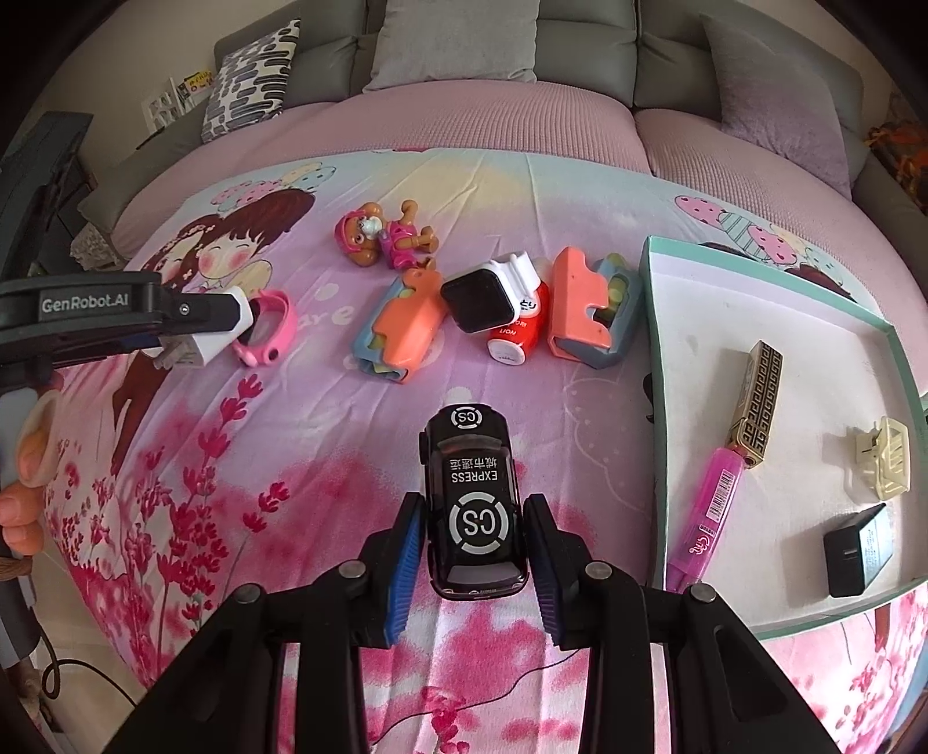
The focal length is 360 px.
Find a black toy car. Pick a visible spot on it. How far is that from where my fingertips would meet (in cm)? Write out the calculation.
Where the fingertips would meet: at (473, 508), depth ~ 12.9 cm
Black toy car: at (471, 493), depth ~ 10.4 cm
Ahead = object depth - fingertip depth = 10.4 - 12.9 = -2.5 cm
Right of the fingertips ~ -0.1 cm
Down from the fingertips ~ -1.2 cm
Straight-line distance = sqrt(ahead**2 + right**2 + down**2) = sqrt((-2.5)**2 + (-0.1)**2 + (-1.2)**2) = 2.8 cm
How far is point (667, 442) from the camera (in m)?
0.133
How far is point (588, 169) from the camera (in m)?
0.290
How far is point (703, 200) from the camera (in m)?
0.263
